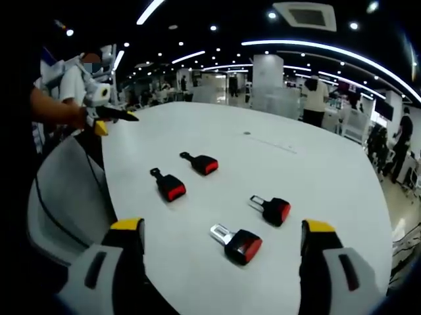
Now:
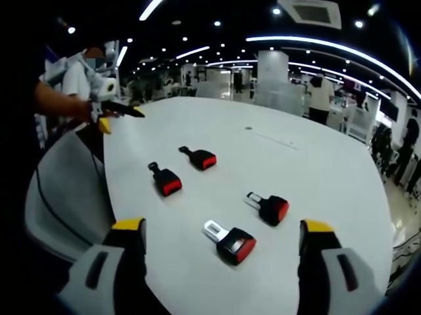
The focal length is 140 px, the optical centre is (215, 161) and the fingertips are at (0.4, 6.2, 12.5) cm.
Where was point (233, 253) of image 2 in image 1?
[242, 253]
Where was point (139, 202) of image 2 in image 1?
[142, 207]
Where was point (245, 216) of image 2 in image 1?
[249, 219]
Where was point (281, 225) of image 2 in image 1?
[283, 226]
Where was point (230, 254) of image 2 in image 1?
[239, 254]
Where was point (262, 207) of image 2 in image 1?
[265, 209]
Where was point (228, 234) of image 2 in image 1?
[235, 236]
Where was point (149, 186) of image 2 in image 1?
[153, 191]
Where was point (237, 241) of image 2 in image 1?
[245, 242]
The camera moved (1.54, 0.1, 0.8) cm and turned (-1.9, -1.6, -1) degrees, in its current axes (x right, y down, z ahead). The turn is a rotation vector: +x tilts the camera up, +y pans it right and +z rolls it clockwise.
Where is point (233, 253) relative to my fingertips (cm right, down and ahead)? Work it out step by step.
Same point in image 1: (242, 253)
Lens distortion: too large to triangulate
Depth ≈ 16.2 cm
Right of the camera ≈ 2.4 cm
Down from the camera ≈ 12.7 cm
Offset = (right, down, depth) − fingertips = (2.4, 12.7, 16.2) − (0.4, 6.2, 12.5) = (2.0, 6.5, 3.7) cm
Would the fingertips close on that exact spot? no
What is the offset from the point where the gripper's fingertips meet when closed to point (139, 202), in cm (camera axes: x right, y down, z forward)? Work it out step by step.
Same point in image 1: (142, 207)
Lens distortion: too large to triangulate
Depth ≈ 27.0 cm
Right of the camera ≈ -17.2 cm
Down from the camera ≈ 9.2 cm
Offset = (right, down, depth) − fingertips = (-17.2, 9.2, 27.0) − (0.4, 6.2, 12.5) = (-17.6, 3.0, 14.5) cm
Would the fingertips close on that exact spot? no
